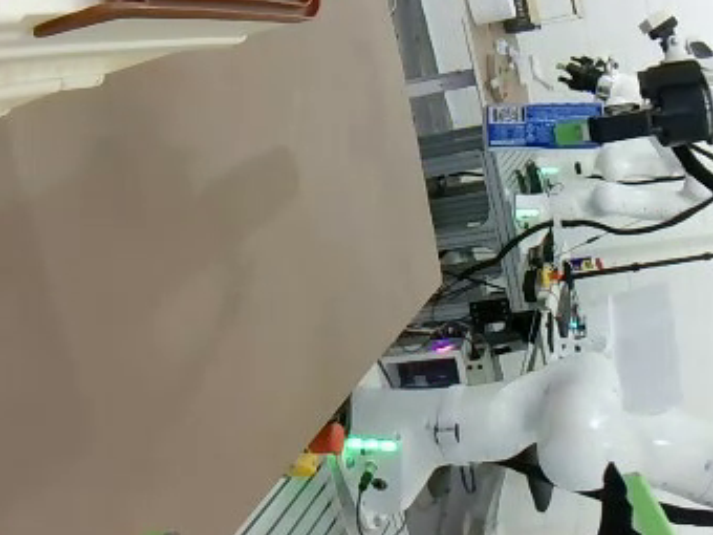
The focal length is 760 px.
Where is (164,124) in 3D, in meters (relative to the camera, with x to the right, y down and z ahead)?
(-0.143, -0.107, 0.551)

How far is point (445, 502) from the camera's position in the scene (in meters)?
4.21

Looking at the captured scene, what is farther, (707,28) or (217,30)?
(707,28)

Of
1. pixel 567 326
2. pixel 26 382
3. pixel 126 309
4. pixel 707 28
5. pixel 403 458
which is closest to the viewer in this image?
pixel 26 382

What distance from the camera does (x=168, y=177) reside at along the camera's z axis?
0.55 m

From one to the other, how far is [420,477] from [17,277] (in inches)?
31.14

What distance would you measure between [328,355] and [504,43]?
2.53 metres

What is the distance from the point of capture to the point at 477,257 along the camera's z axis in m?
2.93

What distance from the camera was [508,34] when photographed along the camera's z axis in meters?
3.12

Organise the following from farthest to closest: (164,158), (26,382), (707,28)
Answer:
(707,28), (164,158), (26,382)

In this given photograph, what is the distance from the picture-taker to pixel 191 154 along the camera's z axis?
585 mm

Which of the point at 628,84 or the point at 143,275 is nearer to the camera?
the point at 143,275

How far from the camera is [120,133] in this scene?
0.50 m

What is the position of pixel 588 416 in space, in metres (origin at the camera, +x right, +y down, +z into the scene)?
(0.293, 0.186, 0.917)

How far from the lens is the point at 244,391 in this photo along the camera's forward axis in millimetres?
615

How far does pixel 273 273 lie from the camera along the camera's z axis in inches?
27.03

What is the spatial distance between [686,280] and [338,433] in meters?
4.08

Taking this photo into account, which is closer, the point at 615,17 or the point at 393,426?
the point at 393,426

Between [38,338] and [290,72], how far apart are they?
44.6cm

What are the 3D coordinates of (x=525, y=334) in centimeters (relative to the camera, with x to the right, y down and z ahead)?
(67.5, 26.5, 298.3)

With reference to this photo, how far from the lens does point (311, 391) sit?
2.396ft

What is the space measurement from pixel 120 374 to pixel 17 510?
4.89 inches

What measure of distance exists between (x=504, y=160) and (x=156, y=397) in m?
2.48
